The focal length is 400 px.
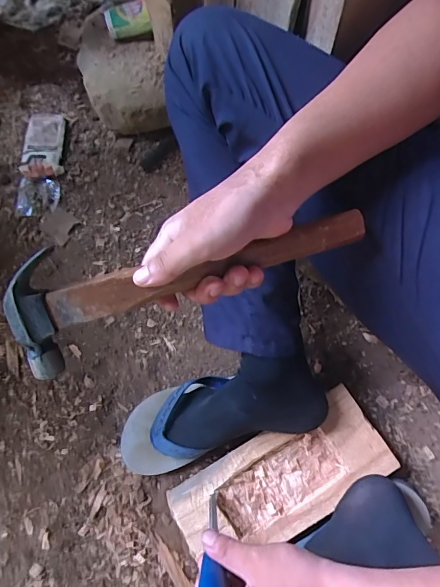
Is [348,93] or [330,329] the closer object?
[348,93]

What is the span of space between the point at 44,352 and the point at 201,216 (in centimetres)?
15.2

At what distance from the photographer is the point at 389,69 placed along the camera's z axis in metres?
0.288

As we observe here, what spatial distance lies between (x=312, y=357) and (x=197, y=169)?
31.5 centimetres

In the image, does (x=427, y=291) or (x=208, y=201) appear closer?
(x=208, y=201)

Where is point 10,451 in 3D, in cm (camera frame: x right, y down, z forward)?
(-29.8, 22.5, 56.4)

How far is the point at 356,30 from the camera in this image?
374 millimetres

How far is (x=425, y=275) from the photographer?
1.110ft

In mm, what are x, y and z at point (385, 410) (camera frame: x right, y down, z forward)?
(224, 158, 536)

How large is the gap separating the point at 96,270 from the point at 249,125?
386 millimetres

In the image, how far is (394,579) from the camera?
273 millimetres

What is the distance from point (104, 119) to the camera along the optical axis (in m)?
0.675

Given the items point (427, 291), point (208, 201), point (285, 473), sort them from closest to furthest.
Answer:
point (208, 201) → point (427, 291) → point (285, 473)

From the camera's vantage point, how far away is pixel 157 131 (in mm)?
694

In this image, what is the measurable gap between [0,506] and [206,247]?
1.676ft

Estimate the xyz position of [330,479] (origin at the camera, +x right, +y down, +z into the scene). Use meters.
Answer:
(0.137, 0.231, 0.494)

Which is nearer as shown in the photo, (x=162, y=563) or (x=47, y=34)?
(x=162, y=563)

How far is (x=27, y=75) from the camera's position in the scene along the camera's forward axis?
0.770m

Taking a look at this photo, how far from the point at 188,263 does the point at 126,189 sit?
45.6 cm

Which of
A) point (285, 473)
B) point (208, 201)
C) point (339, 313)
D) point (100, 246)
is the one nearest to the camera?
point (208, 201)

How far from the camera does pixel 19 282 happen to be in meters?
0.278

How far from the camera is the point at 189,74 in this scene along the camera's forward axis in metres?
0.354

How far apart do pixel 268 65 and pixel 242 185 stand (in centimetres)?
15.2
